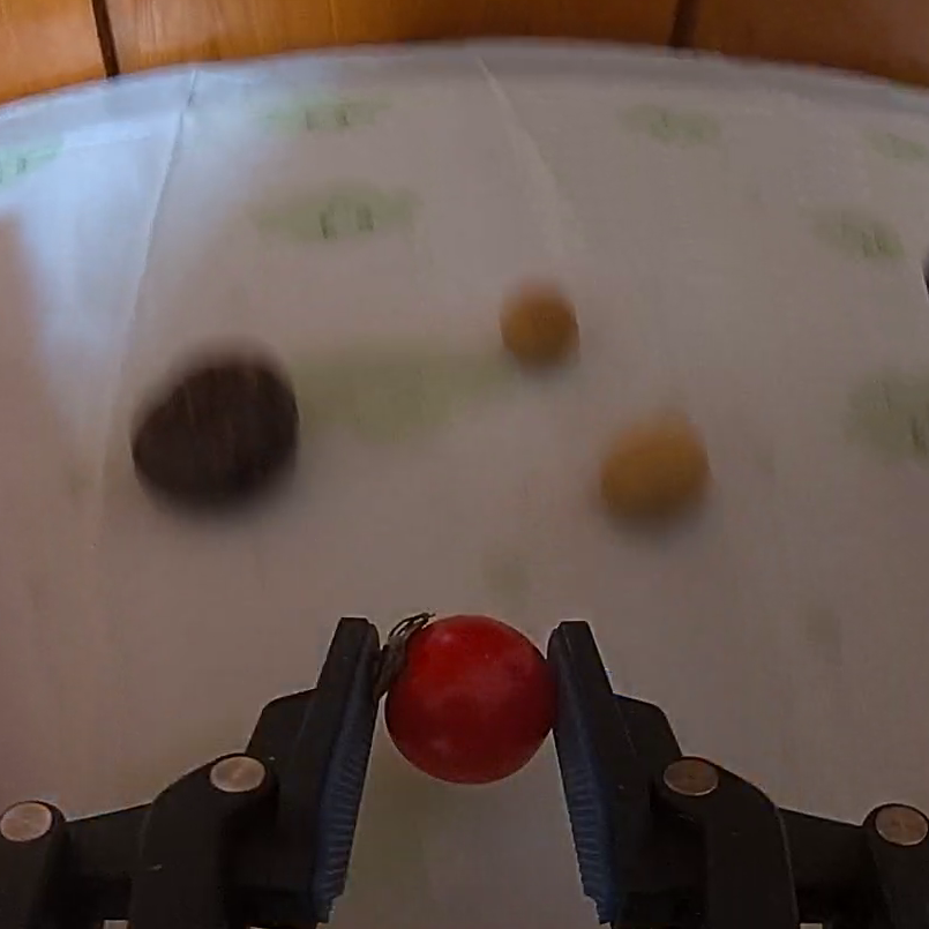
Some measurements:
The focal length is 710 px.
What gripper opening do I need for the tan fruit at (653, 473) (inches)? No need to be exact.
1

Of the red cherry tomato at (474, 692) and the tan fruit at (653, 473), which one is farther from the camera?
tan fruit

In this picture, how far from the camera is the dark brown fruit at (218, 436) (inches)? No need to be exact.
6

